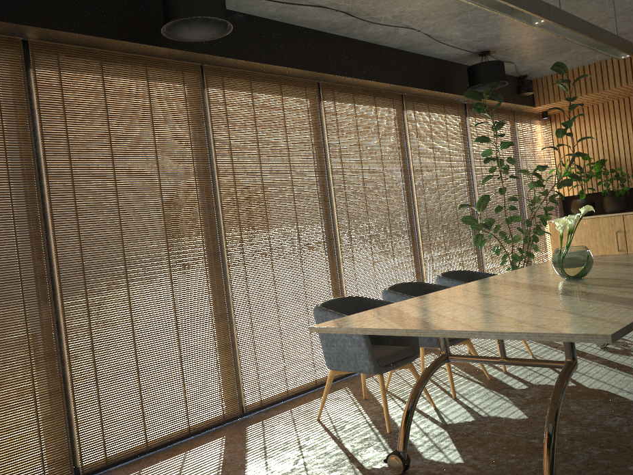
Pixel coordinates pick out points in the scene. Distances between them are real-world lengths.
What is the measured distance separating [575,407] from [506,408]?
0.50 metres

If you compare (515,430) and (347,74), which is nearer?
(515,430)

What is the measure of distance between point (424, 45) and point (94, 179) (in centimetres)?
415

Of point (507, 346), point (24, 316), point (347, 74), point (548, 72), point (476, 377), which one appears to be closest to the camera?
point (24, 316)

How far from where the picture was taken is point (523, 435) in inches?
159

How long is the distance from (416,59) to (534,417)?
14.5 feet

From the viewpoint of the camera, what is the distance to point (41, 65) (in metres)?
4.26

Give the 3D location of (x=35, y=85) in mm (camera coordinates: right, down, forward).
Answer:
(-1944, -1048, 4210)

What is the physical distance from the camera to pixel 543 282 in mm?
4575

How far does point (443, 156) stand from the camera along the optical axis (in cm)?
786

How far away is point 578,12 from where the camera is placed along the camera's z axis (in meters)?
6.35

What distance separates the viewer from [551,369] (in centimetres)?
558

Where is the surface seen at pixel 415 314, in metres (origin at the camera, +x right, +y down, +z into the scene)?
(0.61, 0.48, 3.75)

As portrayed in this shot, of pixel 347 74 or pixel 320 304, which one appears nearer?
pixel 320 304

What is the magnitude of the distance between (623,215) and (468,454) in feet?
22.0

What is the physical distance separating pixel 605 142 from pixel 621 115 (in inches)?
18.5

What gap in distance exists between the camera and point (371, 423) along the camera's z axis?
4.67m

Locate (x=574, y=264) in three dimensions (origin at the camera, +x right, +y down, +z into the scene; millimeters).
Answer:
(1904, 196, 4441)

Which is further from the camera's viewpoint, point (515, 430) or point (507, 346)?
point (507, 346)

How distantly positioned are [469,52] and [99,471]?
607 cm

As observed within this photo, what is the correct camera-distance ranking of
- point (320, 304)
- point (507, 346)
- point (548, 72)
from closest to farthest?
point (320, 304), point (507, 346), point (548, 72)

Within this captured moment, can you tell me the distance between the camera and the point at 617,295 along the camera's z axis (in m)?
3.54

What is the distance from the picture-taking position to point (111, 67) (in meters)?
4.63
